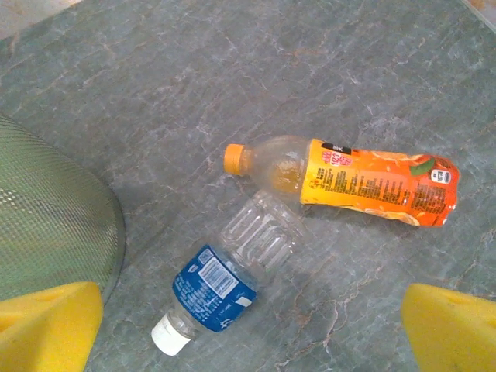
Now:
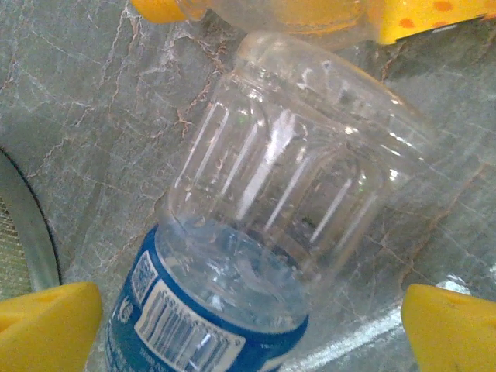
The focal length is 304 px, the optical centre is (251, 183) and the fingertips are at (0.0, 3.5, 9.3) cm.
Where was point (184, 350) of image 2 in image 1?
[217, 281]
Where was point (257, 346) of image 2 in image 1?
[241, 285]
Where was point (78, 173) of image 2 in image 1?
[156, 219]
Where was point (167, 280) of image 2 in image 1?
[216, 257]
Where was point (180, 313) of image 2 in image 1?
[220, 267]
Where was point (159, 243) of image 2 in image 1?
[213, 247]
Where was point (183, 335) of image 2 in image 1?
[218, 275]
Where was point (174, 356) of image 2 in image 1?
[212, 283]
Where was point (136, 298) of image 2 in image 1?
[201, 263]
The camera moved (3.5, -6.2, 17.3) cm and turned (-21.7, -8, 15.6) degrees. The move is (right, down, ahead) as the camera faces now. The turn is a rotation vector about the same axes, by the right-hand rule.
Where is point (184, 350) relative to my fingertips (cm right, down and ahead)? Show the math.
Match in image 1: (217, 281)
Lens distortion: small
With the camera's turn undone = (217, 281) rotated by (21.7, 8, -15.6) degrees = (271, 163)
Disparity in y = 163 - 350 = -187 px
Pixels from centre = 163 - 183 = -20 px
Depth = (focal length * move down - pixels from centre * move ahead) / disparity = (304 * (-6.2) - (-20) * 17.3) / (-187) = (-1884.8 - (-346)) / (-187) = -1538.8 / (-187) = 8.2 cm
Right of the camera = (x - centre x) * depth / focal length = (184 - 251) * 8.2 / 304 = -1.8 cm
Down from the camera = (y - centre y) * depth / focal length = (350 - 183) * 8.2 / 304 = 4.5 cm
Offset = (right, down, depth) - fingertips = (-1.8, 4.5, 8.2) - (0.0, 3.5, 9.3) = (-1.8, 1.0, -1.1) cm
If I closed now, would that point be between the fingertips? yes
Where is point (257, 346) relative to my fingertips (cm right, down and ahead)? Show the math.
Match in image 1: (241, 285)
Lens distortion: small
With the camera's turn undone = (241, 285) rotated by (21.7, 8, -15.6) degrees = (294, 161)
Disparity in y = 161 - 346 = -185 px
Pixels from centre = 161 - 183 = -22 px
Depth = (focal length * move down - pixels from centre * move ahead) / disparity = (304 * (-6.2) - (-22) * 17.3) / (-185) = (-1884.8 - (-380.6)) / (-185) = -1504.2 / (-185) = 8.1 cm
Right of the camera = (x - centre x) * depth / focal length = (257 - 251) * 8.1 / 304 = 0.2 cm
Down from the camera = (y - centre y) * depth / focal length = (346 - 183) * 8.1 / 304 = 4.3 cm
Offset = (right, down, depth) - fingertips = (0.2, 4.3, 8.1) - (0.0, 3.5, 9.3) = (0.2, 0.8, -1.2) cm
If I closed now, would that point be between the fingertips? yes
